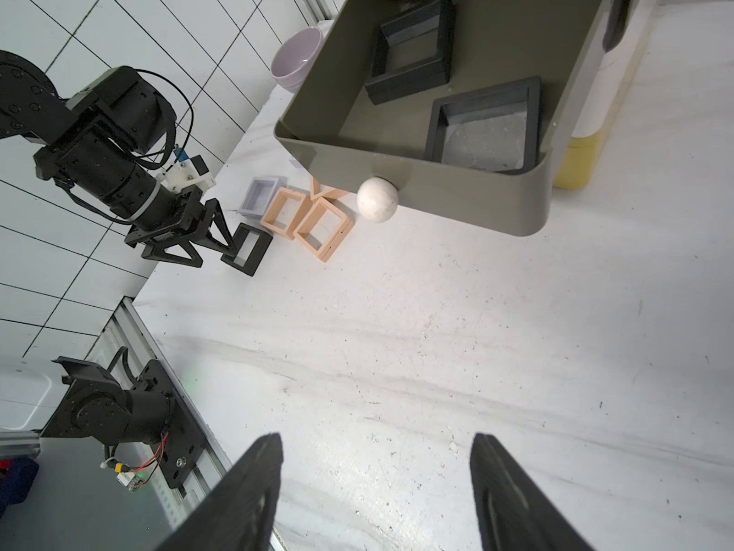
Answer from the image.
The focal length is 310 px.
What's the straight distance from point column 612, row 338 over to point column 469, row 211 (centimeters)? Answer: approx 18.9 centimeters
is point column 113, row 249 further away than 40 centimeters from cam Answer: Yes
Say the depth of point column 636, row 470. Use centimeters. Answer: Approximately 22.7 centimeters.
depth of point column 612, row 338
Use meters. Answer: The camera is 0.261 meters from point column 612, row 338.
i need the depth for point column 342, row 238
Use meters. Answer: Depth: 0.439 meters.
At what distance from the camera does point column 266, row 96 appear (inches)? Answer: 27.6 inches from the camera.
